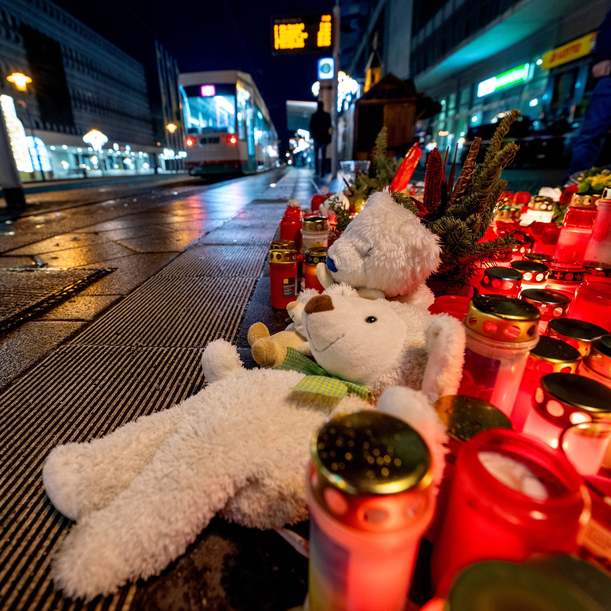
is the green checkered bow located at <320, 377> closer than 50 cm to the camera yes
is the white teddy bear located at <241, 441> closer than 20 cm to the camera no
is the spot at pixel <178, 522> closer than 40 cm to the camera yes
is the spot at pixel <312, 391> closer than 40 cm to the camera yes
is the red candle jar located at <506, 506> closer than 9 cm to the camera no
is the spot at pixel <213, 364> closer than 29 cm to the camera no
